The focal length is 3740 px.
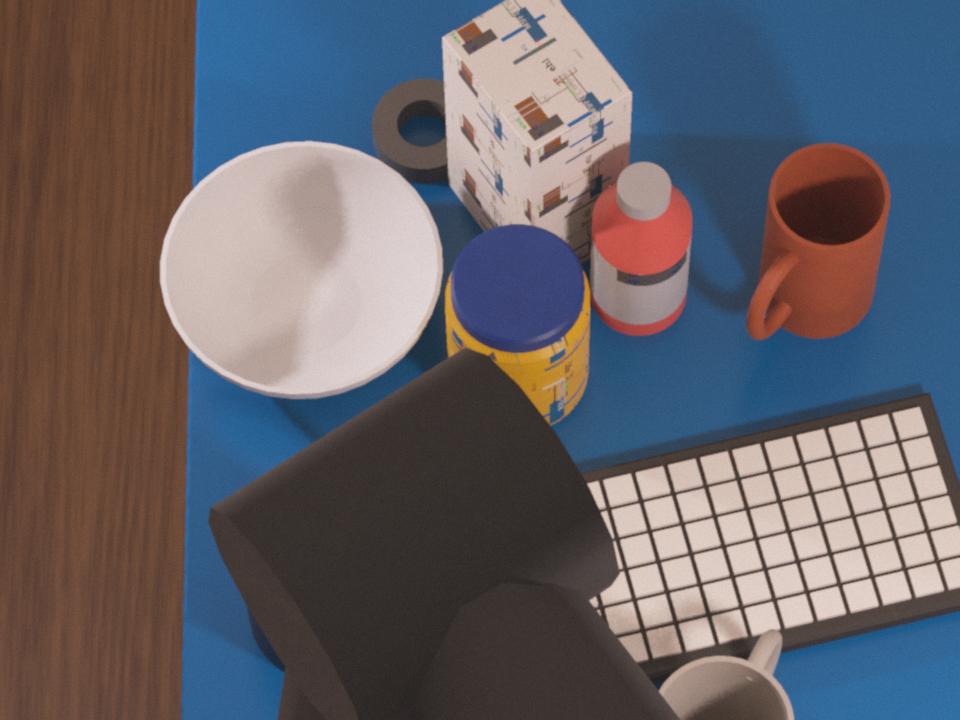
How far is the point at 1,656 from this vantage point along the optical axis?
3.053 m

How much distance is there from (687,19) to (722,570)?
36.8 centimetres

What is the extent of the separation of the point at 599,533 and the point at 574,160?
0.823 m

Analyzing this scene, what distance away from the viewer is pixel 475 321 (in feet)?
6.753

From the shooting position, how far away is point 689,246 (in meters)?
2.126

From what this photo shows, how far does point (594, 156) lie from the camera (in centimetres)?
209.4

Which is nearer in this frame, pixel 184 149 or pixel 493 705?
pixel 493 705

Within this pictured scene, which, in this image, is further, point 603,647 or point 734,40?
point 734,40

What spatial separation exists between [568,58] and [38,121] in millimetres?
1278

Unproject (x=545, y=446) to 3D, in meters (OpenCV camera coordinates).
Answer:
(0.022, 0.029, 1.268)

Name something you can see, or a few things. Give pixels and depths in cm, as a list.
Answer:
- jar [524, 312]: 206.0 cm

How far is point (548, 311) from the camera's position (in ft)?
6.760

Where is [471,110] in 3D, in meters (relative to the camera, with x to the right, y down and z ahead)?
(-0.005, -0.140, 2.099)

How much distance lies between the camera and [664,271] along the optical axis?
2.116 meters

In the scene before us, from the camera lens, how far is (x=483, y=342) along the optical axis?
2.064 meters

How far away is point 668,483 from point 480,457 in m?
0.871

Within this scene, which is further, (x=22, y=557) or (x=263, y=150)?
(x=22, y=557)

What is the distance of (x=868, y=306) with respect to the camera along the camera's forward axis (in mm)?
2183
